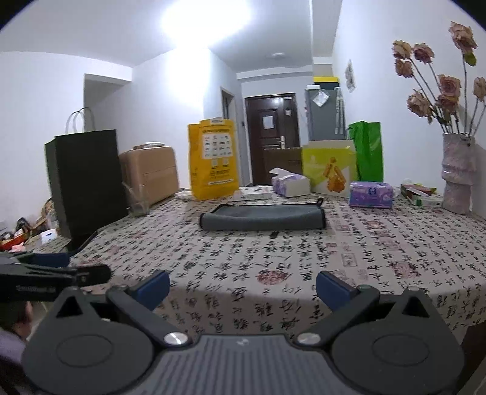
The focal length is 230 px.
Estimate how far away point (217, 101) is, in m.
3.469
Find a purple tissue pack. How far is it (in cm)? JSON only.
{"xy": [365, 194], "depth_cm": 58.1}
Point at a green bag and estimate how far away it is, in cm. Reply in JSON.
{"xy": [365, 135], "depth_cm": 68.0}
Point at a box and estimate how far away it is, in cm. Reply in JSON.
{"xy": [287, 184], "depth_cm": 77.1}
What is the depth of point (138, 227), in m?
0.617
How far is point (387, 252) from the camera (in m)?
0.338
